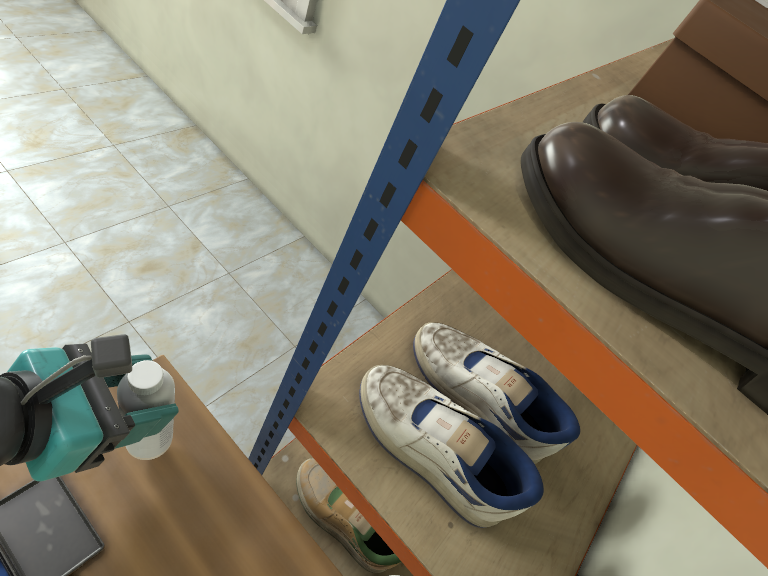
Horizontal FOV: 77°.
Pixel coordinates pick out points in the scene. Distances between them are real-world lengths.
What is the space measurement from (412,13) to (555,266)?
1.27 meters

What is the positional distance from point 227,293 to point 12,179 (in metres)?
0.90

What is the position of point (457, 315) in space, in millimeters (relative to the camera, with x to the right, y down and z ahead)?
(131, 49, 854)

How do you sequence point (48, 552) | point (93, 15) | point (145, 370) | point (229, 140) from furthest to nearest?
point (93, 15) → point (229, 140) → point (48, 552) → point (145, 370)

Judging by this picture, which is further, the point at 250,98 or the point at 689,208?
the point at 250,98

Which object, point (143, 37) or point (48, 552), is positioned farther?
point (143, 37)

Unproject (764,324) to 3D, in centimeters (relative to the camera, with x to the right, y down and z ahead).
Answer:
(22.7, 2.2, 28.6)

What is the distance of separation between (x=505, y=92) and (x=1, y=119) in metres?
1.98

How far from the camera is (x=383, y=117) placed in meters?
1.56

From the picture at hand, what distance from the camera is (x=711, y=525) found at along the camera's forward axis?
1.706 ft

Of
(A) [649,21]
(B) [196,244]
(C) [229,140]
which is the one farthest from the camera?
(C) [229,140]

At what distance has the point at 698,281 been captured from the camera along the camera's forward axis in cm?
29.4

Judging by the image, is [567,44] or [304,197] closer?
[567,44]

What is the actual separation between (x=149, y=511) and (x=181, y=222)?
156.9 centimetres

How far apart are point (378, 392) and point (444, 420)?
0.312 feet

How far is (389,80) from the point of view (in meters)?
1.49

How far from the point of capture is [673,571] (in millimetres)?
510

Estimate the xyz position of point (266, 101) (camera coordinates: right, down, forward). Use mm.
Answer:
(-466, -740, 1902)

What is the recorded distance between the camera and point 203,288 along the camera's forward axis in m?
1.80

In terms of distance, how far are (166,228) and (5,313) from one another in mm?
602

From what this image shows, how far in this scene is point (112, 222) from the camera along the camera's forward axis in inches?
71.92

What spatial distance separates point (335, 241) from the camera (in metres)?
2.01

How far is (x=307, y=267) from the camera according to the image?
2.03 m
